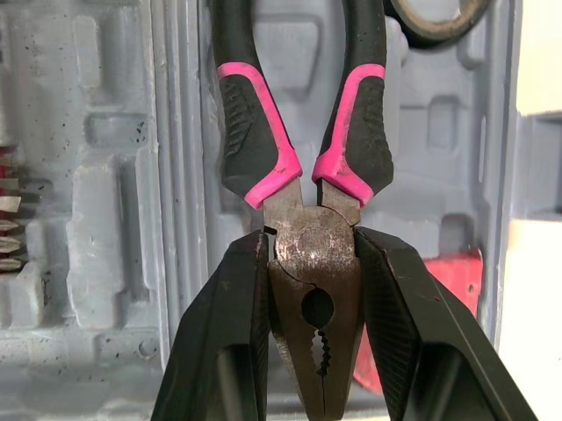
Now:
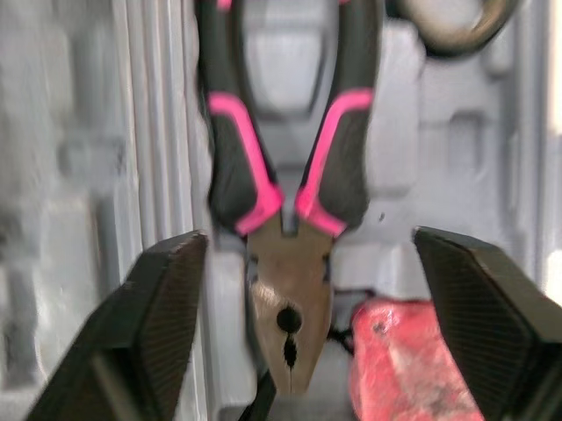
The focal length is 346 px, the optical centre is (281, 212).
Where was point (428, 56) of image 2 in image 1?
[411, 46]
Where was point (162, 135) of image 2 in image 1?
[178, 110]
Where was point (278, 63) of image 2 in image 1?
[280, 49]
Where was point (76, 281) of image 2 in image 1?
[102, 235]
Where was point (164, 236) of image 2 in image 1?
[179, 196]
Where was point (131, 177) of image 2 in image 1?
[151, 145]
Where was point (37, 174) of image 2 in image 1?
[68, 141]
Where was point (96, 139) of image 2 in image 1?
[119, 112]
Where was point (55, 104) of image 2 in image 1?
[84, 81]
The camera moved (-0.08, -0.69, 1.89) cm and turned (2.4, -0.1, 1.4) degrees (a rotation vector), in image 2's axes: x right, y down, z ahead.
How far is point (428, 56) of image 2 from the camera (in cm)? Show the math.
In image 1: (411, 46)
Lens distortion: small
With the camera's turn undone = (411, 46) rotated by (-2.4, 0.1, -1.4) degrees = (405, 60)
Shift in x = 405 - 428 = -23 px
Pixels from centre = 405 - 281 = 124 px
Depth = (focal length × move right - pixels from centre × move ahead) / shift = (346 × (-0.08) - 124 × 1.89) / (-23) = (-27.68 - 234.36) / (-23) = -262.04 / (-23) = 11.4 cm
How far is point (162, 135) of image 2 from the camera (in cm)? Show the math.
In image 1: (178, 110)
Lens distortion: small
With the camera's turn undone = (178, 110) rotated by (-2.4, 0.1, -1.4) degrees = (178, 128)
Shift in x = 178 - 162 = 16 px
Pixels from centre = 178 - 281 = -103 px
Depth = (focal length × move right - pixels from centre × move ahead) / shift = (346 × (-0.08) - (-103) × 1.89) / 16 = (-27.68 - (-194.67)) / 16 = 166.99 / 16 = 10.4 cm
